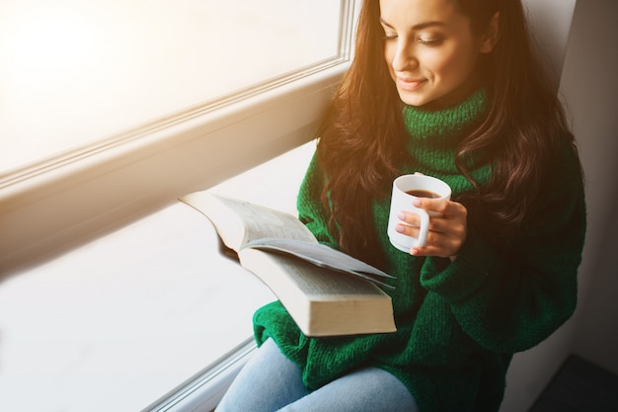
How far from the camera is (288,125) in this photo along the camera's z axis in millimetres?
1115

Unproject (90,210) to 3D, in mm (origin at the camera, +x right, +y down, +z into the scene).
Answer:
(-313, 7, 837)

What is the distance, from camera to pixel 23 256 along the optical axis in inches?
31.2

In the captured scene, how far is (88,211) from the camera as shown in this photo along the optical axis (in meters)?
0.84

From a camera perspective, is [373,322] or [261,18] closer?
[373,322]

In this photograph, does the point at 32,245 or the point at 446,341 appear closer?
the point at 32,245

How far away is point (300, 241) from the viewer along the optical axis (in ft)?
2.81

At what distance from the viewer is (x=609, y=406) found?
1.63 metres

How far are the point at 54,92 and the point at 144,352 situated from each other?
0.66 metres

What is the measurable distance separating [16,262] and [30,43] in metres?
0.29

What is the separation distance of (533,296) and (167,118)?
659mm

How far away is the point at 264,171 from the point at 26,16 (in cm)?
76

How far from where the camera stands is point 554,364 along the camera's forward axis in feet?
5.51

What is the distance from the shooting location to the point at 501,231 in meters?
0.97

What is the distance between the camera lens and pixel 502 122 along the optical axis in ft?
3.04

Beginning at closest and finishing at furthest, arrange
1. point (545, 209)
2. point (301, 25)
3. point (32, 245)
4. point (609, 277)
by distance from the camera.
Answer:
point (32, 245) → point (545, 209) → point (301, 25) → point (609, 277)

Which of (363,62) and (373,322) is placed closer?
(373,322)

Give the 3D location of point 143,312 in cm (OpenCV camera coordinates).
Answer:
(-36, 23, 128)

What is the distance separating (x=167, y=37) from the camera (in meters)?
0.94

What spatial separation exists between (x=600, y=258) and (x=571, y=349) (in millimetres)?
342

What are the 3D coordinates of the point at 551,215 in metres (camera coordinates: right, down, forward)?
(0.39, 0.02, 0.94)

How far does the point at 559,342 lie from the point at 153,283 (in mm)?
1112

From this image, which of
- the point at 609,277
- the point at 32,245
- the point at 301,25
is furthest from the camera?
the point at 609,277
